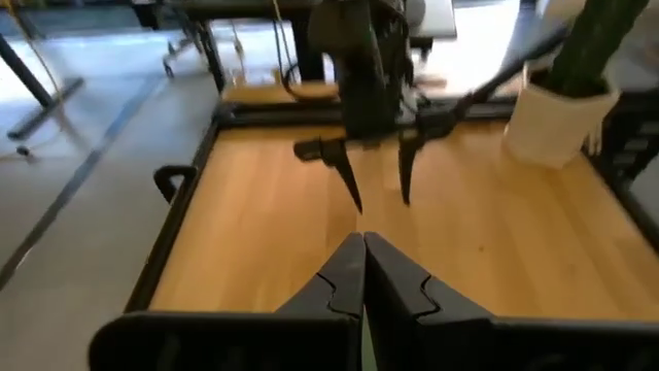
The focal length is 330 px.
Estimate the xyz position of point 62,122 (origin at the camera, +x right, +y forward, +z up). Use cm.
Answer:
(-187.5, 228.2, 46.3)

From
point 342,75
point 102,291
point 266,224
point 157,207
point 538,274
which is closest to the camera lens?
point 342,75

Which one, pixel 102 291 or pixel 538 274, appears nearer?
pixel 538 274

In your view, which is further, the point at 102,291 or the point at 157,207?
the point at 157,207

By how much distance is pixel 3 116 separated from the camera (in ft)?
7.593

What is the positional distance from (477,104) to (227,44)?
244.7 centimetres

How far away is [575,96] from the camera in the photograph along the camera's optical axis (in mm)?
514

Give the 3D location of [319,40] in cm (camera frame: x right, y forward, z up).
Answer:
(-1.3, 32.2, 14.4)

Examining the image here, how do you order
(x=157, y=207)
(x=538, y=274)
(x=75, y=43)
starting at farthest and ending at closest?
(x=75, y=43) → (x=157, y=207) → (x=538, y=274)

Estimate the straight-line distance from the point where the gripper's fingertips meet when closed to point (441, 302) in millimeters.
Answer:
50

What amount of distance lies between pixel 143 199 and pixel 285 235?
60.53 inches

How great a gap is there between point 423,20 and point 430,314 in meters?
0.976

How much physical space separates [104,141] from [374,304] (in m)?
2.515

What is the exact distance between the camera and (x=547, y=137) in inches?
21.45

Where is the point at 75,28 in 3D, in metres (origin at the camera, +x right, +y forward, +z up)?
(-2.190, 2.805, 1.367)

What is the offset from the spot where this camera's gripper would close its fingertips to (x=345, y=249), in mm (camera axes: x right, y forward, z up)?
(-7, -21, 3)

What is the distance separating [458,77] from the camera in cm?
77.9

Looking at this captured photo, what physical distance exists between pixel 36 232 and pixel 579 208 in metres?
2.182

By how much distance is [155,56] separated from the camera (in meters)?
2.839

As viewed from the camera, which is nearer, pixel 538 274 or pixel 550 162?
pixel 538 274

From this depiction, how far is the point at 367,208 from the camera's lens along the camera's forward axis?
1.804ft

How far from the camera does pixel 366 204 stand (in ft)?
1.822

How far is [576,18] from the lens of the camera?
1.505ft

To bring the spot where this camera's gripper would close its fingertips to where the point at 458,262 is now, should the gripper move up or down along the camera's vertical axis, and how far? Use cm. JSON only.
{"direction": "down", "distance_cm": 8.5}

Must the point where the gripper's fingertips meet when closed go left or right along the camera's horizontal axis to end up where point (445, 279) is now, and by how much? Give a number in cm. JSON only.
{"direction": "right", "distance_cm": 14.4}

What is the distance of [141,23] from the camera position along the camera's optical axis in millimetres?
2355

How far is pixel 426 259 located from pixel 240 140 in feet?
1.433
